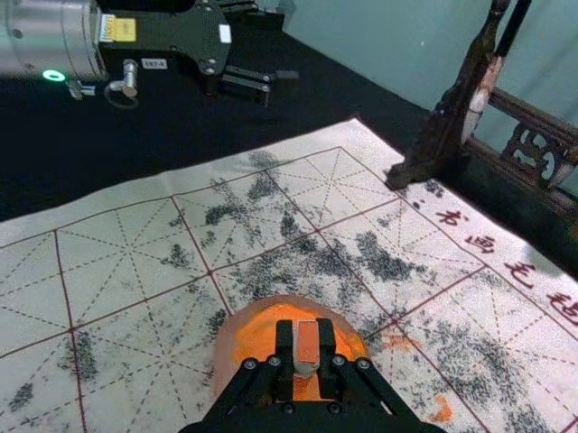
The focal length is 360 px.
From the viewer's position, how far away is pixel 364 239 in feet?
0.999

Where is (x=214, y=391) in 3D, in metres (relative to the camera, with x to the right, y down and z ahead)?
(-0.043, 0.105, 0.212)

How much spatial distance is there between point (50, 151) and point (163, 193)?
0.477 ft

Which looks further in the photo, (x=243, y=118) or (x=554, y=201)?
(x=243, y=118)

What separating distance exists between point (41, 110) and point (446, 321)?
0.490 m

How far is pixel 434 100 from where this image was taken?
46.3cm

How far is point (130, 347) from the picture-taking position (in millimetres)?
228

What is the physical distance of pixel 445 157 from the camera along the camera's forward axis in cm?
34.5

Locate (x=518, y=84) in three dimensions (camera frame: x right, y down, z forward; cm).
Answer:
(24.5, -14.0, 37.2)

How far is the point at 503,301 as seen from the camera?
260 mm

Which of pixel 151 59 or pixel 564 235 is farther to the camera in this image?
pixel 564 235

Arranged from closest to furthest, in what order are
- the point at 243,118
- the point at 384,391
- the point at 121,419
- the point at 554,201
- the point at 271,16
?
the point at 384,391, the point at 121,419, the point at 554,201, the point at 271,16, the point at 243,118

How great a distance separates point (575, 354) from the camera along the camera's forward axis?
9.16 inches

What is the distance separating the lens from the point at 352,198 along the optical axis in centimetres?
34.2

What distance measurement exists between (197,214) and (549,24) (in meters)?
0.375

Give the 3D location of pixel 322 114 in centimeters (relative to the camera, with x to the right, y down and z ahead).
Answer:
(4.7, -13.3, 46.0)

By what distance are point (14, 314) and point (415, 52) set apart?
508 millimetres

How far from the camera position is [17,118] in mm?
410

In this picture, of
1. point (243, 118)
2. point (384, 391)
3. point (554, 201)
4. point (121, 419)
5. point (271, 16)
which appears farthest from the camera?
point (243, 118)

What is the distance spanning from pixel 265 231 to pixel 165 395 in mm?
145

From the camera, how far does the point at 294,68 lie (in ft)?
1.853

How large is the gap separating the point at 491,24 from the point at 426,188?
0.149 meters

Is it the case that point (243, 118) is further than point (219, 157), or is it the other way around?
point (243, 118)
